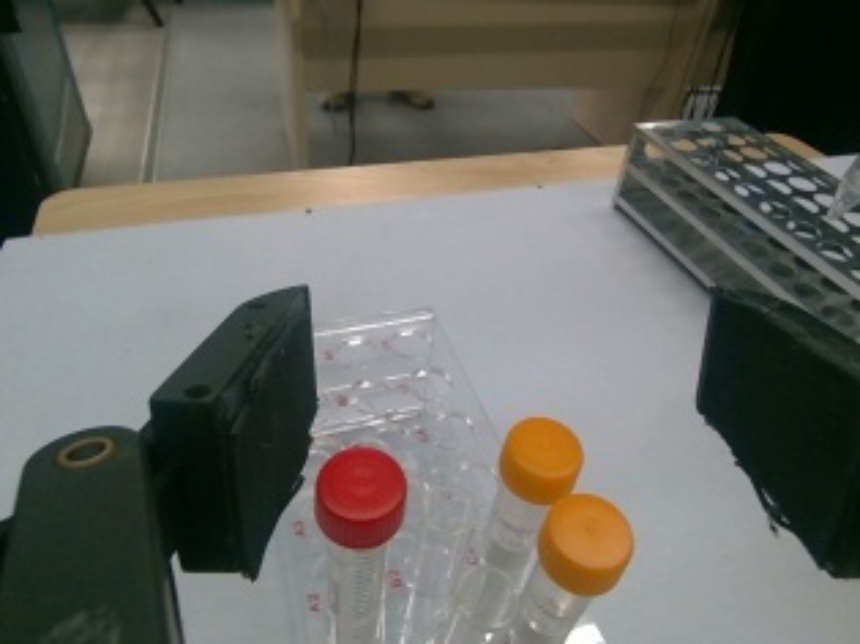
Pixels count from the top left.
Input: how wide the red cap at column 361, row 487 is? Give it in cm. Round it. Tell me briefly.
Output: Width-wise, the red cap at column 361, row 487 comes in at 2 centimeters.
